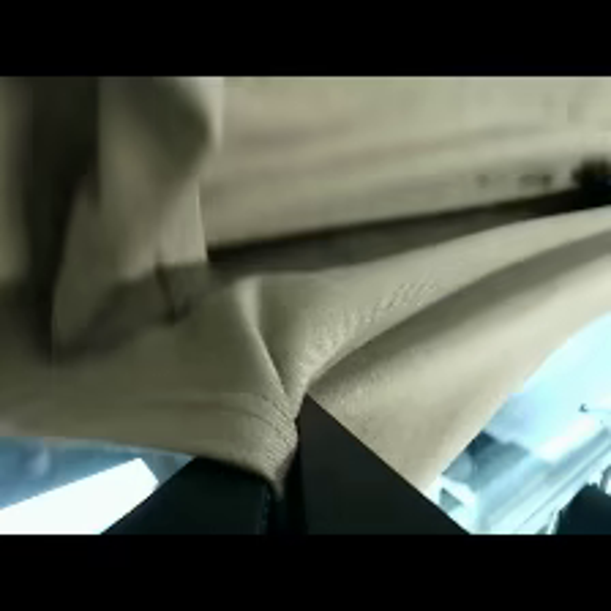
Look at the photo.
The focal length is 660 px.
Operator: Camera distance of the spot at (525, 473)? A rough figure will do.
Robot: roughly 72 cm
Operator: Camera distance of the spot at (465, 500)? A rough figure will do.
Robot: roughly 63 cm
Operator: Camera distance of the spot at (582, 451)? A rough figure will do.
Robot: roughly 85 cm
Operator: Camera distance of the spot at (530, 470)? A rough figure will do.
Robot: roughly 73 cm
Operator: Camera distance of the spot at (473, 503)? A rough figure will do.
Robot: roughly 65 cm
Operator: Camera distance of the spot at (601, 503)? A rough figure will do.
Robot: roughly 79 cm
